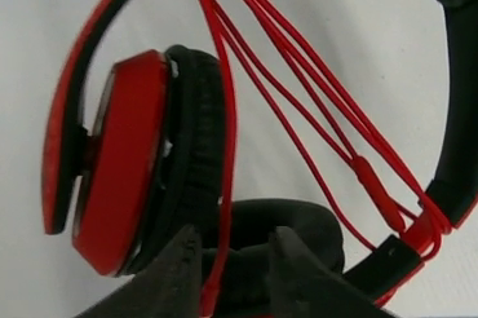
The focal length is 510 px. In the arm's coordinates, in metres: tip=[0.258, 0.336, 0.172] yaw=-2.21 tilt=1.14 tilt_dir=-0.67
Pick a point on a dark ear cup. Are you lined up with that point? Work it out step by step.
Dark ear cup: at (185, 193)
Spot straight below the gripper: (229, 249)
Error right in the picture ≈ -0.015 m
Error up in the picture ≈ 0.017 m
Picture right, in the arm's axes = (cos(yaw), sin(yaw)) = (cos(-2.21), sin(-2.21)) = (-0.597, -0.803)
Picture up, in the arm's axes = (-sin(yaw), cos(yaw)) = (0.803, -0.597)
Move = error right × picture right + error up × picture up = -0.015 × (-0.597, -0.803) + 0.017 × (0.803, -0.597) = (0.023, 0.002) m
New position = tip + move = (0.258, 0.336) + (0.023, 0.002) = (0.281, 0.338) m
Distance to move = √(0.023² + 0.002²) = 0.023 m
Lined up (within 0.02 m)? 0.023 ≥ 0.02, so no
